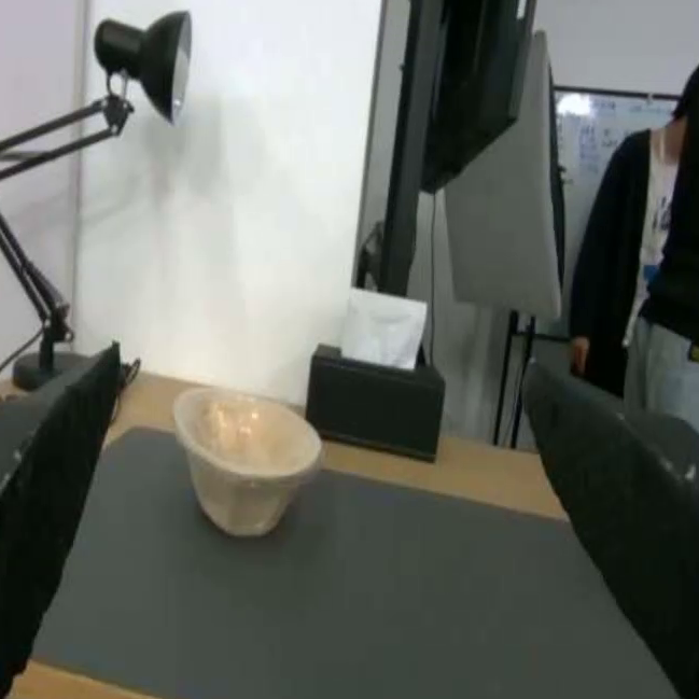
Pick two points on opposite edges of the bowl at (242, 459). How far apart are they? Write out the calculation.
Physical size: about 14.6 cm
Edges: (172, 407), (293, 497)
Size in the image = sqrt((293 - 172)^2 + (497 - 407)^2) = 151 px
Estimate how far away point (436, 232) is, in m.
2.84
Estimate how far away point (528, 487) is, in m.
0.71
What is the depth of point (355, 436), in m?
0.77
